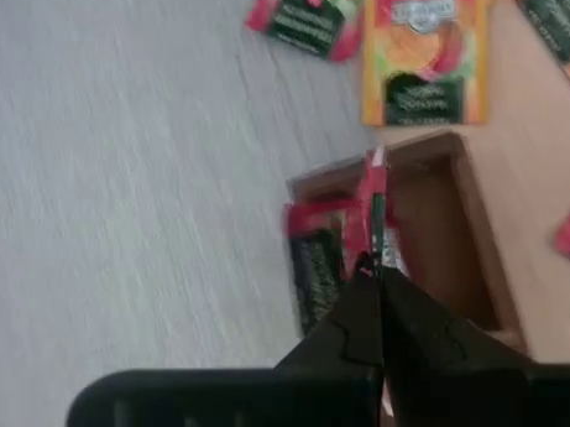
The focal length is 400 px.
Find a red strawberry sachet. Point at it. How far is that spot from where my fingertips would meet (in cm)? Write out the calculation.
Where the fingertips would meet: pixel (371, 278), depth ≈ 11.0 cm
Red strawberry sachet: pixel (304, 12), depth ≈ 23.0 cm
Forward = object depth - fingertip depth = 23.0 - 11.0 = 12.0 cm
Right of the fingertips ≈ -2.7 cm
Down from the fingertips ≈ -13.1 cm
Total distance = sqrt(forward^2 + right^2 + down^2) = sqrt(12.0^2 + (-2.7)^2 + (-13.1)^2) = 18.0 cm
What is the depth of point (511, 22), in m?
0.206
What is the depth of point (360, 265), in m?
0.113
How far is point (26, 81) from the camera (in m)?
0.275
